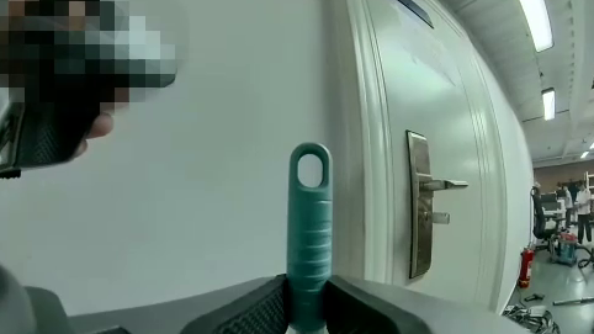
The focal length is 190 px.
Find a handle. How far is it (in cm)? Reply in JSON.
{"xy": [309, 211], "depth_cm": 10.0}
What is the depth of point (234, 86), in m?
0.237
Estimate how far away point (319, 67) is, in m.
0.303
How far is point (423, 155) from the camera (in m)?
0.397
